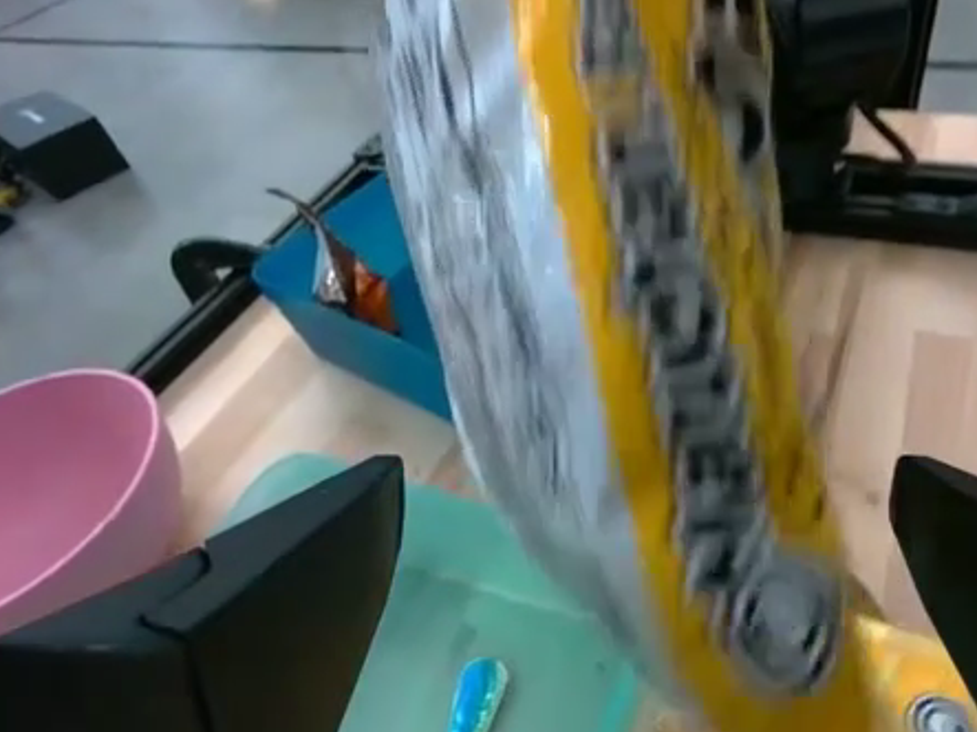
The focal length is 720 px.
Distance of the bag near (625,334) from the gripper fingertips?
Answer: 4.8 centimetres
